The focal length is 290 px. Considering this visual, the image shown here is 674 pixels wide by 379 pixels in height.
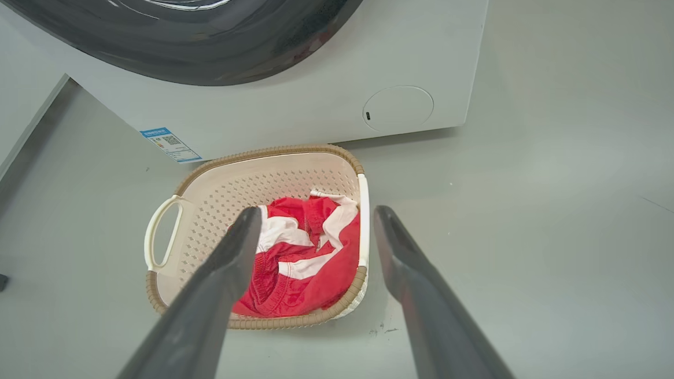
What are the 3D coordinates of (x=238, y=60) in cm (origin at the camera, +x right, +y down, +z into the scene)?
(-12.4, -16.1, 36.4)

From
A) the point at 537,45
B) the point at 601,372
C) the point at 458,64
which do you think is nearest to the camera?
the point at 601,372

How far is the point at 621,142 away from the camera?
16.48 inches

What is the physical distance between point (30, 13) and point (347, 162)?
42.8 cm

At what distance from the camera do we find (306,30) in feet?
1.082

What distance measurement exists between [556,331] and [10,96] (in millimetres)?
1421

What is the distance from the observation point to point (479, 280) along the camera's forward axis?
0.372 metres

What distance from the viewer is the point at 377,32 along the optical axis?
1.178ft

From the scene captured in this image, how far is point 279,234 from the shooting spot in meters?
0.402

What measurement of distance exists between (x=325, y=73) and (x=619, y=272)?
446mm

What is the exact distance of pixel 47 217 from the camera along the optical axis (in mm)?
745

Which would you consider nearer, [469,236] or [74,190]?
[469,236]

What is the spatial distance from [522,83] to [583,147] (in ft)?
0.541

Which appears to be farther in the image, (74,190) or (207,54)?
(74,190)

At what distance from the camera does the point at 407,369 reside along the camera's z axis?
0.340 metres

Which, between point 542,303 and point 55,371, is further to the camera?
point 55,371

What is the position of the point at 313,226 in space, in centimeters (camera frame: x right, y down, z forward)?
(-3.6, 5.8, 44.2)

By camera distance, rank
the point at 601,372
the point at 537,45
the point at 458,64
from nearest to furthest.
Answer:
1. the point at 601,372
2. the point at 458,64
3. the point at 537,45

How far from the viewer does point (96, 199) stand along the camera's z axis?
71.3cm

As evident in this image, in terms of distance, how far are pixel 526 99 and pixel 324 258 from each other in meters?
0.441

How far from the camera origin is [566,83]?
503mm

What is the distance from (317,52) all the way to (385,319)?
0.368 m

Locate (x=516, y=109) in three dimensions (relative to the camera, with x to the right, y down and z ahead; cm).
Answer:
(30.7, -13.6, 50.2)
